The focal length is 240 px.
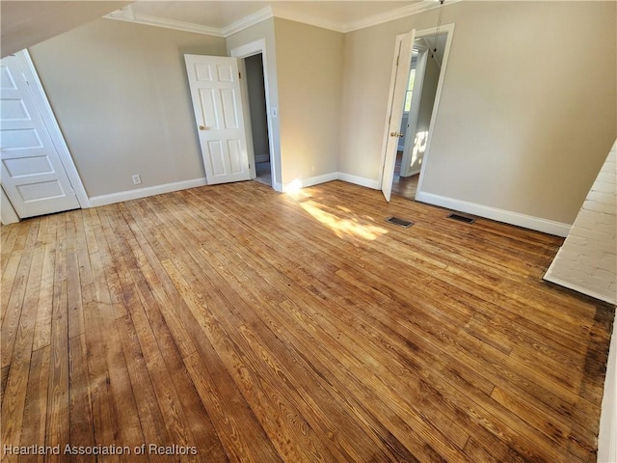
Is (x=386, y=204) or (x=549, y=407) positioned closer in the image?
(x=549, y=407)

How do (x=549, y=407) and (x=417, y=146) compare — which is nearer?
(x=549, y=407)

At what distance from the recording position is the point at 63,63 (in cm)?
292

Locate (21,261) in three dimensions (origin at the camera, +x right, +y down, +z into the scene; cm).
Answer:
(-271, 29, 229)

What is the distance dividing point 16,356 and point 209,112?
12.1 feet

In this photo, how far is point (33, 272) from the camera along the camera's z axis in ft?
7.04

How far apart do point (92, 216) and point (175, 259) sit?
6.32 feet

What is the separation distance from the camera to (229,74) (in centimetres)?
393

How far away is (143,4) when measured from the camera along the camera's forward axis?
112 inches

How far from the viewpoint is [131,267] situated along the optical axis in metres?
2.19

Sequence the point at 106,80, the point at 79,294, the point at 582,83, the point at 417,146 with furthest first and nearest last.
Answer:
the point at 417,146, the point at 106,80, the point at 582,83, the point at 79,294

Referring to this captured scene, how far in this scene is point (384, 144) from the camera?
3893mm

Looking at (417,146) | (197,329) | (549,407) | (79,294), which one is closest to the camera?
(549,407)

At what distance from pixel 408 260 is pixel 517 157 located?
1840 millimetres

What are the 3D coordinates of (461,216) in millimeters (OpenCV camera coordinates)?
(1997, -195, 3162)

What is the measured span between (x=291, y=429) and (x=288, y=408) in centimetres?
9

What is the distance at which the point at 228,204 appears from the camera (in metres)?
3.57

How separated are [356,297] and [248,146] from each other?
374 centimetres

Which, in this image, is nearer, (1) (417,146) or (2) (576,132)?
(2) (576,132)

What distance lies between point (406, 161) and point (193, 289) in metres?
4.42

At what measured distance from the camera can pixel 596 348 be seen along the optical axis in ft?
4.69

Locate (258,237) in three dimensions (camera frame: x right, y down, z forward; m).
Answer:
(-0.55, 0.07, 2.70)

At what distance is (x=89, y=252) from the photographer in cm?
244
